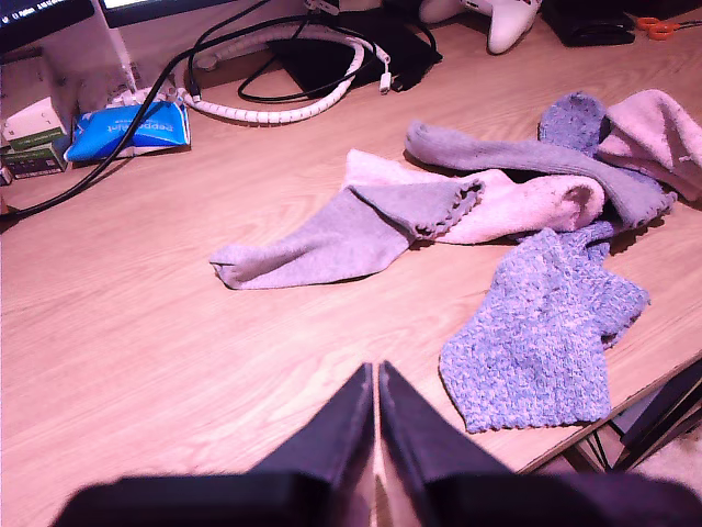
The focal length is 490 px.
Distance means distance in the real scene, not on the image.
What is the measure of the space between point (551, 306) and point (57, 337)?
34.2 cm

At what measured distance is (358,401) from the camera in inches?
4.19

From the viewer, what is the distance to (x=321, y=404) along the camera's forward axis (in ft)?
1.045

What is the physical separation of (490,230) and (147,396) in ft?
0.895

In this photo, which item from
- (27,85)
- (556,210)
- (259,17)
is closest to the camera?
(556,210)

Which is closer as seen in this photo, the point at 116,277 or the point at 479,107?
the point at 116,277

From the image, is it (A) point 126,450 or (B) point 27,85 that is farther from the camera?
(B) point 27,85

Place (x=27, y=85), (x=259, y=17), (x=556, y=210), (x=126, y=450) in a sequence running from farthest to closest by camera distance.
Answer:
(x=259, y=17)
(x=27, y=85)
(x=556, y=210)
(x=126, y=450)

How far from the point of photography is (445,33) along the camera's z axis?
67.7 centimetres

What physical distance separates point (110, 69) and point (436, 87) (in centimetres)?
38.6

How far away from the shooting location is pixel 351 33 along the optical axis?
63.6 cm

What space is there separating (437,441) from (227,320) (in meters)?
0.300

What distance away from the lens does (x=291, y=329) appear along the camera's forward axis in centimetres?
35.8

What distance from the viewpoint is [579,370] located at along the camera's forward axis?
0.291 m

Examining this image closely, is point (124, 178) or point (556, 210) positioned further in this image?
point (124, 178)

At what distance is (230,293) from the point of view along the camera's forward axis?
0.385 meters

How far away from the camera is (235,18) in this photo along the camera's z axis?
1.944 feet

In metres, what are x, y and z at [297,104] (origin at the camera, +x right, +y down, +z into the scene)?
(-0.069, -0.188, 0.568)

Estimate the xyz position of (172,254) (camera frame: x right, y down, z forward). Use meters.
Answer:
(-0.155, -0.013, 0.415)

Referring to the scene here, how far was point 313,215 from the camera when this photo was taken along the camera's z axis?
0.442m

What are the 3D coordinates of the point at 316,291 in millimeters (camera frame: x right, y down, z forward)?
(-33, 17, 382)

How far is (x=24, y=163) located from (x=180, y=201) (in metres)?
0.164

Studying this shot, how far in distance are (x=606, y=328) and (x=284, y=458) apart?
27.4 centimetres
